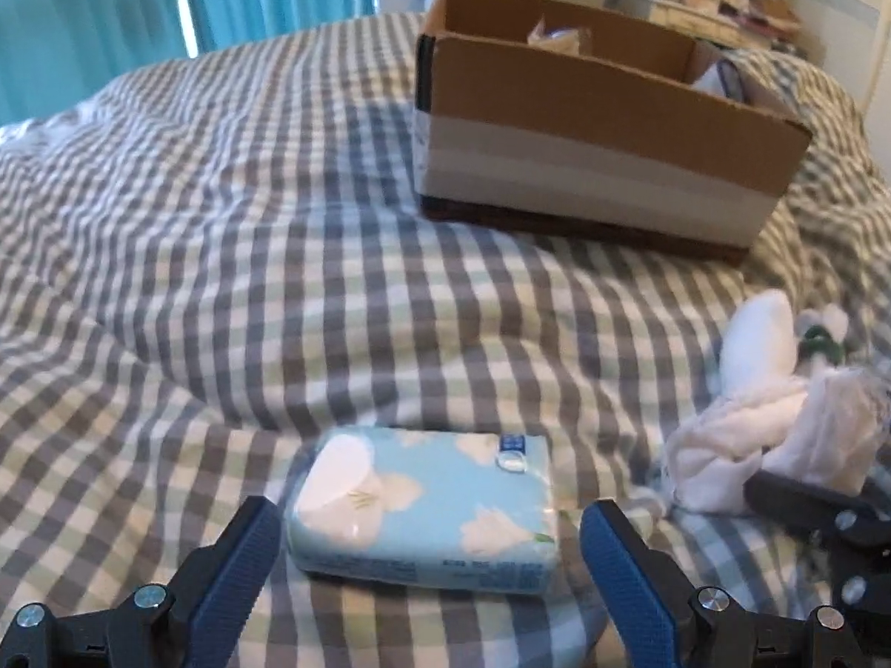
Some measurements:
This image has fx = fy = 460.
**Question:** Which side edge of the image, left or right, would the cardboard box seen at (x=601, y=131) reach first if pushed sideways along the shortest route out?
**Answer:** right

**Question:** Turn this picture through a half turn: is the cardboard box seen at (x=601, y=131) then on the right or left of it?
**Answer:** left

